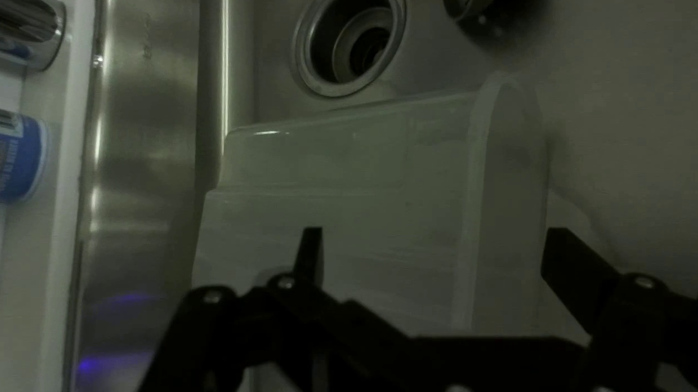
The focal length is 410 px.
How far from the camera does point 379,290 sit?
19.0 cm

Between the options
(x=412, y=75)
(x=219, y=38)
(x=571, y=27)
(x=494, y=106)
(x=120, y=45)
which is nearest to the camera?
(x=494, y=106)

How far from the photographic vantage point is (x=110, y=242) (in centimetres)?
30.1

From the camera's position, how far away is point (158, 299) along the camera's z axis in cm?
31.9

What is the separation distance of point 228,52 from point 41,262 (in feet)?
0.76

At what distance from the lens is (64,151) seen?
0.29 meters

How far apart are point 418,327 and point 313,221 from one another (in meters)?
0.08

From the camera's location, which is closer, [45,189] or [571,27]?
[571,27]

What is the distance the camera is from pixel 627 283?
0.11 metres

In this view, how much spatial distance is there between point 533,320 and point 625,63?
0.456 ft

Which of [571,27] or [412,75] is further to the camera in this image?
[412,75]

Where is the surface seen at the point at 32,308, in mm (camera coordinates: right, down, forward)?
(-216, 77, 282)

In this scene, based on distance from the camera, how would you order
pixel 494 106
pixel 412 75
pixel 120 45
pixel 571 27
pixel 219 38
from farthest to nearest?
pixel 219 38
pixel 120 45
pixel 412 75
pixel 571 27
pixel 494 106

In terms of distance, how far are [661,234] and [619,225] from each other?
1.7cm

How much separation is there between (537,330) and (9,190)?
0.36 meters

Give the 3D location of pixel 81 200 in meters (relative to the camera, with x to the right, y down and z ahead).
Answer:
(-0.189, 0.003, 0.292)

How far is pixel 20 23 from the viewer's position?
12.21 inches

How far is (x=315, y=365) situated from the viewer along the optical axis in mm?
98

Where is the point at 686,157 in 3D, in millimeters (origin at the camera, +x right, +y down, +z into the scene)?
(154, -17, 185)

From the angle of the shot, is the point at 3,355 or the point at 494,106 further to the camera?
the point at 3,355

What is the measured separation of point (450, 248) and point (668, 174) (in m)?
0.11

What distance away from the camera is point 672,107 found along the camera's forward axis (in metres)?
0.19

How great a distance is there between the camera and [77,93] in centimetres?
30.5
